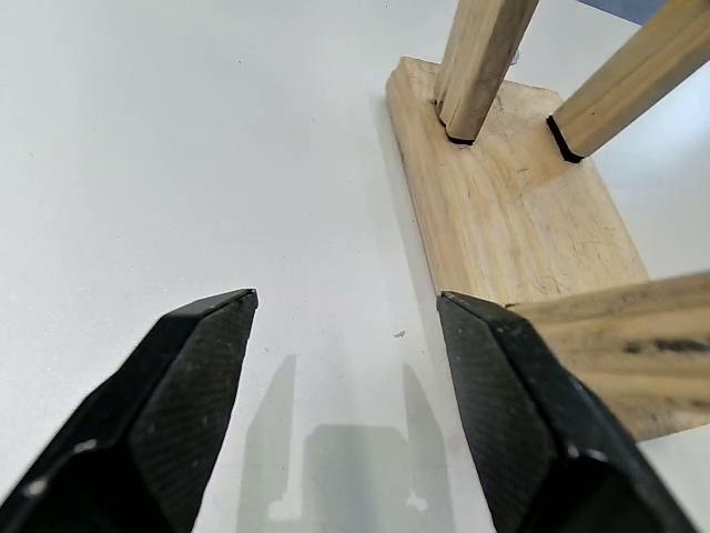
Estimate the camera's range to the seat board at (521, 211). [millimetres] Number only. 181
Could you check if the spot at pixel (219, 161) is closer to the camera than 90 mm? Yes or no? no
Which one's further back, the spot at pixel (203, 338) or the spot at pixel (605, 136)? spot at pixel (605, 136)
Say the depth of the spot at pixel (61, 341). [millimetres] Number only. 126
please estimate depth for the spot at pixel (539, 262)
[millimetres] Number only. 169
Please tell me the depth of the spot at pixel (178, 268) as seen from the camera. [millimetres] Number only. 150
